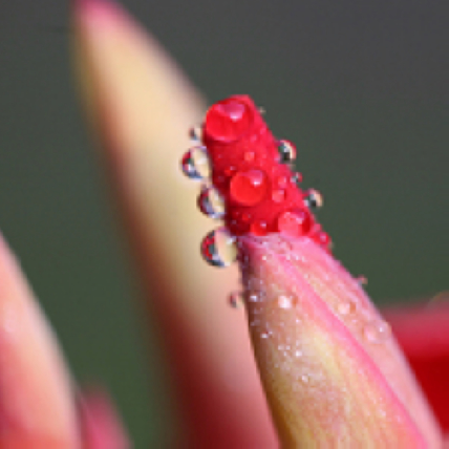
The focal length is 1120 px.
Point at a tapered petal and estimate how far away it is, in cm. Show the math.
Pixel: (326, 353)
Edge pixels: (251, 237), (393, 447)
Size in pixels = sqrt((393 - 251)^2 + (447 - 237)^2) = 254 px
Real size ≈ 1.0 cm
Depth = focal length * real size / size in pixels = 1120 * 1.0 / 254 = 4.4 cm
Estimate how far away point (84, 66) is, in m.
0.056
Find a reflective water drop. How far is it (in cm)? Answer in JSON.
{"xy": [219, 248], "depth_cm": 4.4}
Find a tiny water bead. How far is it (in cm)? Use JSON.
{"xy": [228, 121], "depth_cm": 4.4}
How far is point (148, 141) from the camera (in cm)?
5.5
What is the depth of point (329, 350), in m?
0.044
